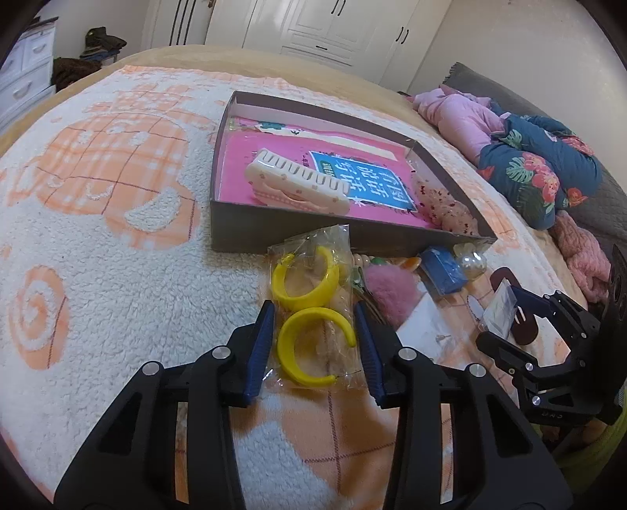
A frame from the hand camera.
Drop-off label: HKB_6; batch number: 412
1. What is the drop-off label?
HKB_6
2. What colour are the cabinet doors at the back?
The cabinet doors are white.
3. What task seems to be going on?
A gripper seems to be sorting small accessories on a bed into a box.
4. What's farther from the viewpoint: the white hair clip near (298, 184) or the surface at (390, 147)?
surface at (390, 147)
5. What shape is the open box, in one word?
Rectangular
